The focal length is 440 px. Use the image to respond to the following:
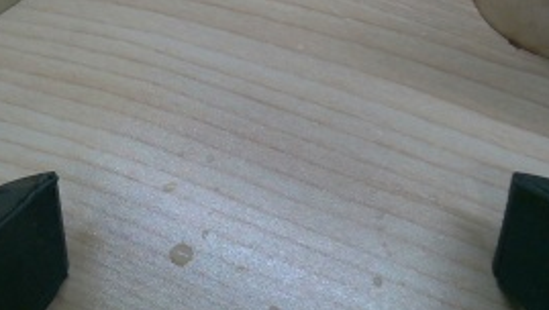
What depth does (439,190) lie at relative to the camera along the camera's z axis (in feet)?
0.36

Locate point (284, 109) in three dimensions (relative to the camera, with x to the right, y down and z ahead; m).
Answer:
(0.002, -0.012, 0.117)

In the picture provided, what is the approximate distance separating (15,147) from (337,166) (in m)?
0.08

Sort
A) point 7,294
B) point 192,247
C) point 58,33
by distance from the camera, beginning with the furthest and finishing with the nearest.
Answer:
point 58,33, point 192,247, point 7,294

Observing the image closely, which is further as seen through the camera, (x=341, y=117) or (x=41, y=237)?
(x=341, y=117)

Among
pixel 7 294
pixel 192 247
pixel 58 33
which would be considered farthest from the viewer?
pixel 58 33

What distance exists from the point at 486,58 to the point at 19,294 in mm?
127

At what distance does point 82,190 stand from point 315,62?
0.07 m

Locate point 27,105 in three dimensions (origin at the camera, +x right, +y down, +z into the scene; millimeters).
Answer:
(-65, -13, 112)

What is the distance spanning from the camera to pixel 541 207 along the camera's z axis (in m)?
0.08

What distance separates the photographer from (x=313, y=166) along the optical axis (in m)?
0.11

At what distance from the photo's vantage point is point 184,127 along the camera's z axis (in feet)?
0.37

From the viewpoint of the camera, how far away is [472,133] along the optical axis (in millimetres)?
117

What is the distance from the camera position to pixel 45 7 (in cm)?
12.8

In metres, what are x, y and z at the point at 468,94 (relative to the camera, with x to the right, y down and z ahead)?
(0.051, -0.016, 0.122)

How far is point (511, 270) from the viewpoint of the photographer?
0.09m

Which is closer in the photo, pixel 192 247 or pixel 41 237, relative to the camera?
pixel 41 237

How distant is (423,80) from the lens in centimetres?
12.3

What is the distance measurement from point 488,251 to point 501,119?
0.120ft

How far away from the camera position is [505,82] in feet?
0.41

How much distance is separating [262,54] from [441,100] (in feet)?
0.16

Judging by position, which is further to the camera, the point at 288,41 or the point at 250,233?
the point at 288,41

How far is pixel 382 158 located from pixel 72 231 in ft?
0.25
